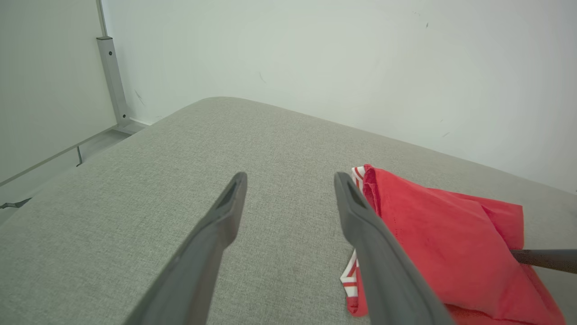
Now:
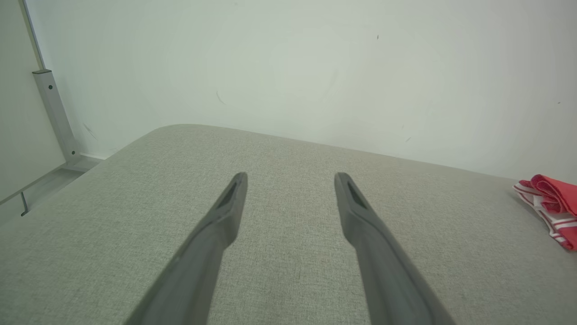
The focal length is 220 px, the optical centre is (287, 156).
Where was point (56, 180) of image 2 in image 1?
[107, 139]
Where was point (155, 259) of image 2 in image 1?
[207, 202]
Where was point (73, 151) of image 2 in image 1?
[124, 115]
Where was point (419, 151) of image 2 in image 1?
[457, 150]
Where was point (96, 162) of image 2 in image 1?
[142, 127]
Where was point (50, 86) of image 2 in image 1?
[110, 53]
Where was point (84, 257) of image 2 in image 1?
[147, 193]
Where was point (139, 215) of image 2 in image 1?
[193, 166]
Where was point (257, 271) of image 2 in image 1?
[295, 225]
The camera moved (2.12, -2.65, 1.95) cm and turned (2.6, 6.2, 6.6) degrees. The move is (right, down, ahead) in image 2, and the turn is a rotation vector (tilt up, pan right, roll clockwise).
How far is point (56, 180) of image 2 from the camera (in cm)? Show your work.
In image 1: (107, 139)
Lens distortion: too large to triangulate
Depth by eye ≈ 67.5 cm
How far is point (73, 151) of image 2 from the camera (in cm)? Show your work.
In image 1: (124, 115)
Lens distortion: too large to triangulate
Depth by eye ≈ 68.5 cm
